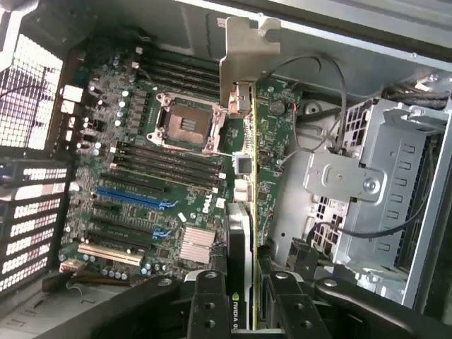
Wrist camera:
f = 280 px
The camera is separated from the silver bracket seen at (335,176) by 31.1 centimeters.
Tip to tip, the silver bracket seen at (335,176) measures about 8.8 centimeters.
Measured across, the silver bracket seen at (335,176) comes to 4.8 centimeters.
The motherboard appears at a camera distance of 38.3 centimeters.
